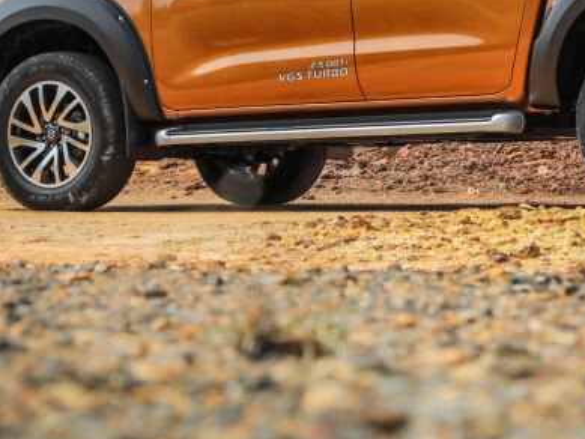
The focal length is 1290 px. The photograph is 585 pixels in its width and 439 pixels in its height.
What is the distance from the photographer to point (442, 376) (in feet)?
8.54

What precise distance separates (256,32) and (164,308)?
4.17 m

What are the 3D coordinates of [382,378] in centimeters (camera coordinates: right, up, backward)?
(18, -31, -260)

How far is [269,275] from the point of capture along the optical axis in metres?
4.45

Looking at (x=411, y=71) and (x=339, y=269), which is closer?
(x=339, y=269)

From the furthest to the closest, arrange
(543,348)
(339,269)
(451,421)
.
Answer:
(339,269) → (543,348) → (451,421)

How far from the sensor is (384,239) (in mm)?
6013

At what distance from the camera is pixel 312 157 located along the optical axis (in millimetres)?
9127

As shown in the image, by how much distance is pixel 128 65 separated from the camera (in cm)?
798

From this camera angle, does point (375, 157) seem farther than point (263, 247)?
Yes

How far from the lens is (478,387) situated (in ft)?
8.18

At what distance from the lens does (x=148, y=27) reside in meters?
7.95

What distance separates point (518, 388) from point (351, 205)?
6695mm

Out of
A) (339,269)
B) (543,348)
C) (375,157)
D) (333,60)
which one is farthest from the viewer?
(375,157)

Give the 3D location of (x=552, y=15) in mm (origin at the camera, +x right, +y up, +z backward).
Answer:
(1328, 1042, -6483)

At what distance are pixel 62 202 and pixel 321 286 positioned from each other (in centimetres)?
458

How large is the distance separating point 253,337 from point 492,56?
4.11 metres

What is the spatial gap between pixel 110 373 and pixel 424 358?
0.65m

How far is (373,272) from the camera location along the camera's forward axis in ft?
14.9

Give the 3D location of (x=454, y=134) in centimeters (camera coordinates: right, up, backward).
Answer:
(87, 45, -690)

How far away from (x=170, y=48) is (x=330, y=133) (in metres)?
1.28

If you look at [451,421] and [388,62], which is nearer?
[451,421]

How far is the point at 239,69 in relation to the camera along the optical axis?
25.1 feet
